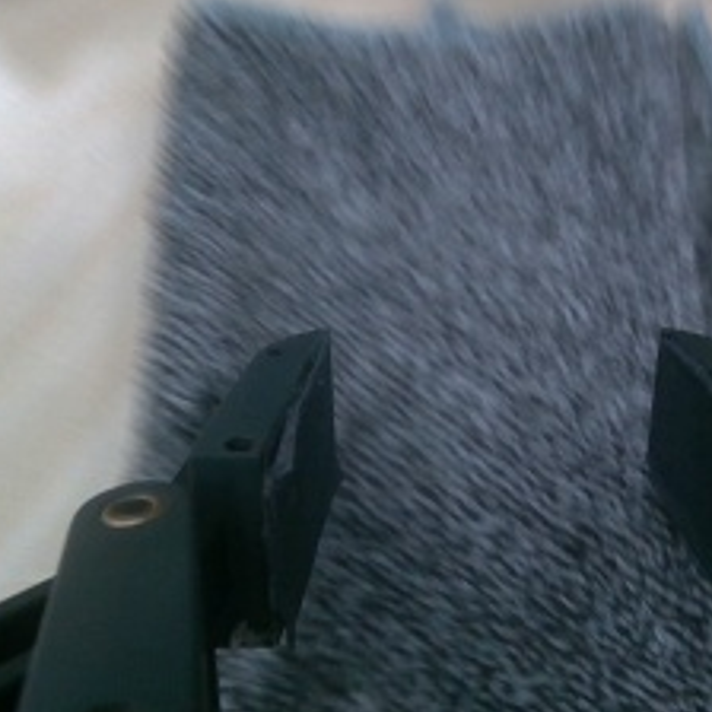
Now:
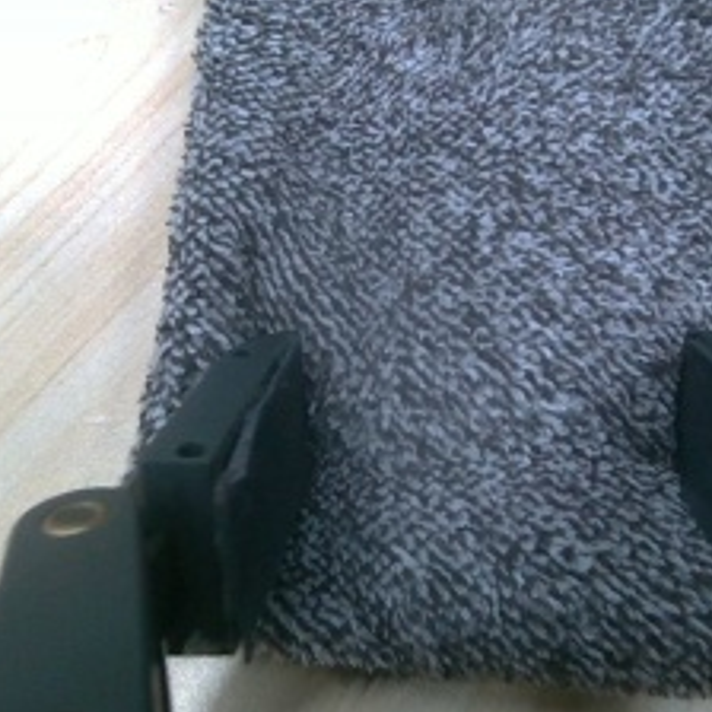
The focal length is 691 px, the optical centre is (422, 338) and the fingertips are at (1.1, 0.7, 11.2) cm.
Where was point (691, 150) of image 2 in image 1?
[599, 278]
